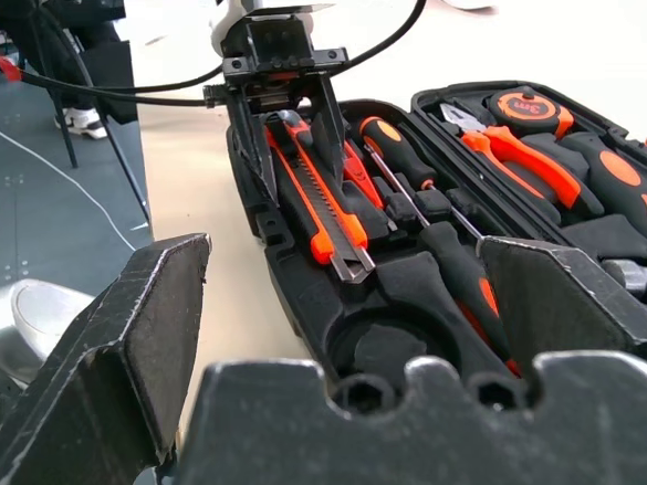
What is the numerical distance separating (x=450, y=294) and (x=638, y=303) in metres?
0.151

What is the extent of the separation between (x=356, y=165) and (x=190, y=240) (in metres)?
0.207

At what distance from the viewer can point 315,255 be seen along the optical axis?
21.9 cm

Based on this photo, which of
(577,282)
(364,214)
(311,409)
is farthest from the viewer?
(364,214)

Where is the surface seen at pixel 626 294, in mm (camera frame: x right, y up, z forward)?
(45, -8, 65)

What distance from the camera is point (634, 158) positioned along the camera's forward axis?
1.007ft

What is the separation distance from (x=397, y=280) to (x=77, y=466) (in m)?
0.175

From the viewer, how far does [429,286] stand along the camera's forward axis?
21.3cm

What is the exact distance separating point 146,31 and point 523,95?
0.437m

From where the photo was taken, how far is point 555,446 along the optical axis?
0.139 feet

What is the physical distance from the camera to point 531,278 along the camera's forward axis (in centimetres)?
8.1

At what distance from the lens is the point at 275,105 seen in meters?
0.274

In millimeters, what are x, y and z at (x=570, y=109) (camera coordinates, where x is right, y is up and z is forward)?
(204, 110, 359)

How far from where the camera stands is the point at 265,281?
0.797 feet

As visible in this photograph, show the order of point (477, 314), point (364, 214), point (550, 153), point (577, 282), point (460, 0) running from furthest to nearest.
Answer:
point (460, 0) > point (550, 153) > point (364, 214) > point (477, 314) > point (577, 282)

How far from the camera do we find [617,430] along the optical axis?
0.044 m

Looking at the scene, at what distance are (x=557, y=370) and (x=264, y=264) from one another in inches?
8.27

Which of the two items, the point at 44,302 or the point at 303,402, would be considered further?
the point at 44,302

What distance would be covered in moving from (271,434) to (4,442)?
0.033 meters

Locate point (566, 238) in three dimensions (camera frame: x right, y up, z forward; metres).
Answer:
(0.134, 0.003, 0.240)

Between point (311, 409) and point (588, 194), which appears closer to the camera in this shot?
point (311, 409)

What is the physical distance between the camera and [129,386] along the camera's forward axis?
2.39 inches

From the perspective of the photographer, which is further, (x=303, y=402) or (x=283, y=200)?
(x=283, y=200)
